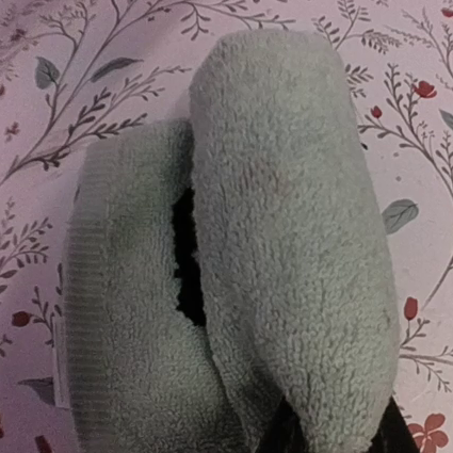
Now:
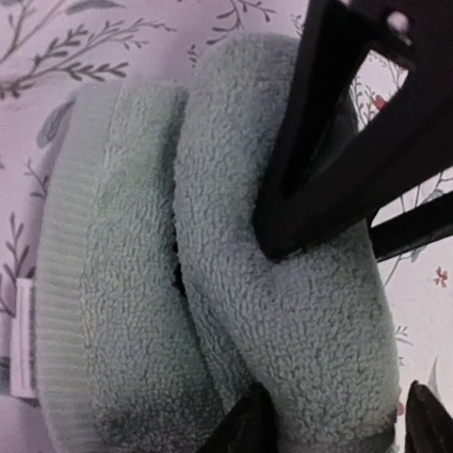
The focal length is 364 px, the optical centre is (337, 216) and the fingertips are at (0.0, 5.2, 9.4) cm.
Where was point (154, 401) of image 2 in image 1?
[158, 413]
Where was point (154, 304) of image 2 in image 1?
[155, 328]
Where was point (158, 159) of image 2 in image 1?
[155, 197]
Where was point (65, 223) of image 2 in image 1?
[81, 268]
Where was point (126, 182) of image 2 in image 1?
[129, 224]
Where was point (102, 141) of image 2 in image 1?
[104, 193]
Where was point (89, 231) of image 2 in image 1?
[102, 272]
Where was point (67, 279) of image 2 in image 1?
[86, 314]
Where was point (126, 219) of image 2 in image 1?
[133, 256]
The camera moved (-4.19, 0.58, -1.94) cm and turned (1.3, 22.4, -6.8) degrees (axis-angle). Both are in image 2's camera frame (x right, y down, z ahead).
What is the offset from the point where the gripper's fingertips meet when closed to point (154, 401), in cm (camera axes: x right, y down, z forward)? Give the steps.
In image 1: (158, 413)
Lens distortion: too large to triangulate
Depth by eye ≈ 7.8 cm
Right of the camera ≈ -4.8 cm
Down from the camera ≈ 4.8 cm
Offset = (right, down, depth) - fingertips = (-4.8, 4.8, 7.8) - (0.0, 5.2, 9.4) = (-4.8, -0.4, -1.6) cm
If I closed now, would that point be between the fingertips? maybe
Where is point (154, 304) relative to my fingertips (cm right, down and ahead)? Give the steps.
In image 1: (155, 328)
Lens distortion: large, but it has little effect on this depth
Without the rotation = (155, 328) rotated by (-1.3, -22.4, 6.8) degrees = (-104, 340)
Disparity in x = -104 - 154 = -258 px
Pixels from centre = -104 - 337 = -441 px
Depth = (focal length * move right - pixels from centre * move ahead) / disparity = (364 * (-4.19) - (-441) * (-1.94)) / (-258) = (-1525.16 - 855.54) / (-258) = -2380.7 / (-258) = 9.2 cm
Right of the camera ≈ -5.2 cm
Down from the camera ≈ 2.5 cm
Offset = (right, down, depth) - fingertips = (-5.2, 2.5, 9.2) - (0.0, 5.2, 9.4) = (-5.2, -2.7, -0.2) cm
If I closed now, would that point be between the fingertips? no
